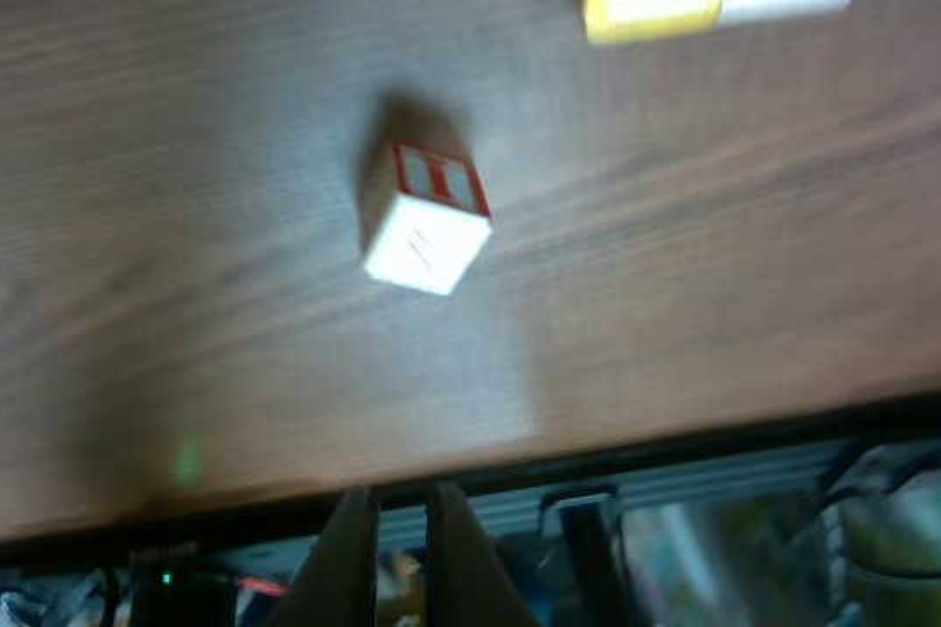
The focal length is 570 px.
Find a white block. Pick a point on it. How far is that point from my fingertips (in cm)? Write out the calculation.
Where the fingertips would meet: pixel (389, 515), depth ≈ 9.5 cm
White block: pixel (424, 197), depth ≈ 15.5 cm
Forward = object depth - fingertip depth = 15.5 - 9.5 = 6.0 cm
Right of the fingertips ≈ 0.9 cm
Down from the fingertips ≈ -6.6 cm
Distance = sqrt(forward^2 + right^2 + down^2) = sqrt(6.0^2 + 0.9^2 + (-6.6)^2) = 9.0 cm
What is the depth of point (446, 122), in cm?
16.7
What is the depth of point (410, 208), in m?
0.154
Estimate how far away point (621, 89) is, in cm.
16.4
